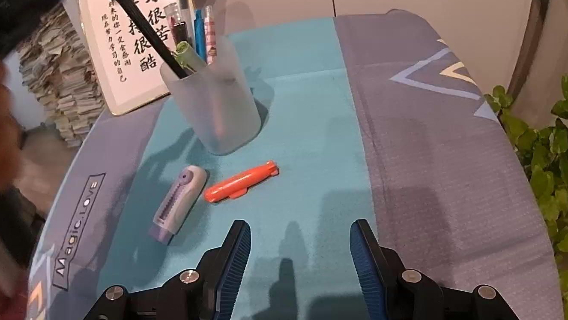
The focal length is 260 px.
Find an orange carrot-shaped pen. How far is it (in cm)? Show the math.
Location: (235, 186)
Edge pixels: (206, 200), (277, 167)
Apparent size = sqrt((277 - 206)^2 + (200 - 167)^2) = 78 px
True size ≈ 6.9 cm
Depth = focal length * true size / apparent size = 260 * 6.9 / 78 = 23.0 cm
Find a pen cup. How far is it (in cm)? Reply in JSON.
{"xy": [214, 97], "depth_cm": 20.7}
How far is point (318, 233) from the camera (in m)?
0.188
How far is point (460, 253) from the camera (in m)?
0.154
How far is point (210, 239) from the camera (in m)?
0.199
